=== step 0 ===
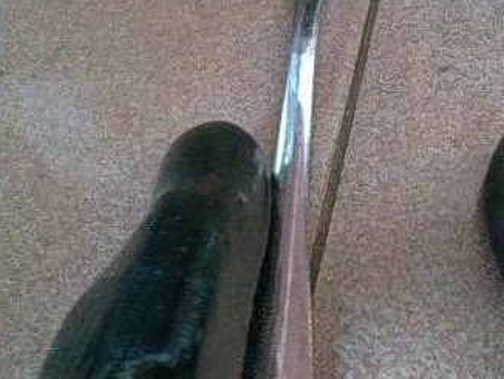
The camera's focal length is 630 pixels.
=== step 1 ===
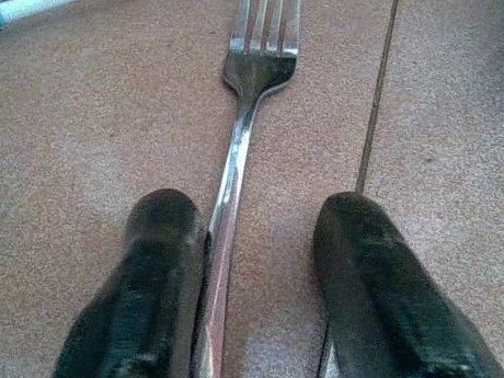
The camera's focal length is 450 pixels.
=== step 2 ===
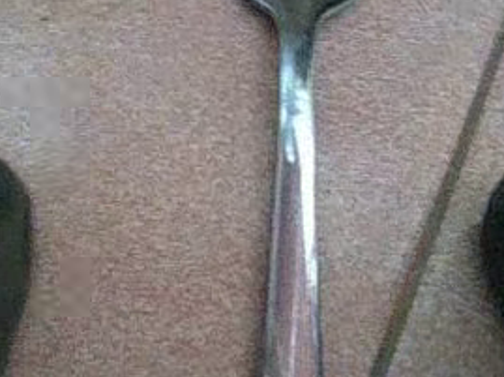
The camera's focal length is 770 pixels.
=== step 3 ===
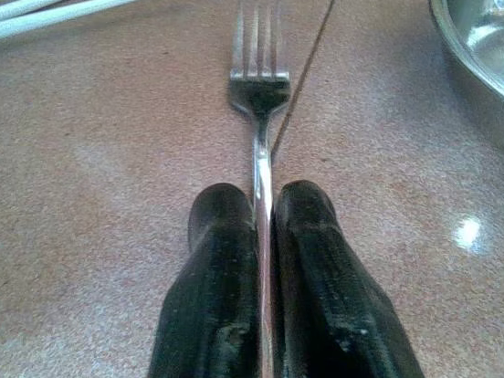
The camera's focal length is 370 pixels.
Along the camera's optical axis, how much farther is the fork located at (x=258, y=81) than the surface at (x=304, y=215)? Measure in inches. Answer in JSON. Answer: {"answer_in": 2.3}
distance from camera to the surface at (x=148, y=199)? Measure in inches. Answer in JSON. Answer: {"answer_in": 4.6}
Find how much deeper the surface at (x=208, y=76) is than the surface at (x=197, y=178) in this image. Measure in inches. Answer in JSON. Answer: {"answer_in": 1.3}
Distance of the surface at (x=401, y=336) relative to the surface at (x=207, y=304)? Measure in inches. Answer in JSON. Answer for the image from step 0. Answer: {"answer_in": 1.4}
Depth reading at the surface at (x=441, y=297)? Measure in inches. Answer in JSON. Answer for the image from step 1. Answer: {"answer_in": 2.8}
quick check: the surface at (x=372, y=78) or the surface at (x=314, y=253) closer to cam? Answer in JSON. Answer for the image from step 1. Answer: {"answer": "surface at (x=314, y=253)"}
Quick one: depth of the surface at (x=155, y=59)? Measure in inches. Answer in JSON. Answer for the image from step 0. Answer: {"answer_in": 5.3}
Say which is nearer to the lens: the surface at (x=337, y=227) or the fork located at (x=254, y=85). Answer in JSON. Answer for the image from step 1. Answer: {"answer": "surface at (x=337, y=227)"}
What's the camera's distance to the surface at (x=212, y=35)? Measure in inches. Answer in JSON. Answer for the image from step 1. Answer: {"answer_in": 6.4}
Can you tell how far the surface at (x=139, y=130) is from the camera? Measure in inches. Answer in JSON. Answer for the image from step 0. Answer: {"answer_in": 4.9}
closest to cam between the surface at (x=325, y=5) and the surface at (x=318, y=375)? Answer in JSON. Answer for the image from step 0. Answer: {"answer": "surface at (x=318, y=375)"}
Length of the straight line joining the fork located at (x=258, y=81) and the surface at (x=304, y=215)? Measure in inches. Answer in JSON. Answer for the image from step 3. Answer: {"answer_in": 3.1}
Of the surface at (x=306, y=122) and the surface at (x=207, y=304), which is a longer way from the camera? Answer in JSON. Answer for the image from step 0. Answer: {"answer": "surface at (x=306, y=122)"}
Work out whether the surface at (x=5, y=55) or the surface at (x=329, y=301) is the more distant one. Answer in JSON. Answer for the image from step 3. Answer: {"answer": "surface at (x=5, y=55)"}
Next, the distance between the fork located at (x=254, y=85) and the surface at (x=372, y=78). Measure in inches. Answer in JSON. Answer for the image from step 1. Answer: {"answer_in": 1.5}
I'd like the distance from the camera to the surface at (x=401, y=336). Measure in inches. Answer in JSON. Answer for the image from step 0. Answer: {"answer_in": 3.8}
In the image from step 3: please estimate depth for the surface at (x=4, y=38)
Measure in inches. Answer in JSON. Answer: {"answer_in": 6.6}
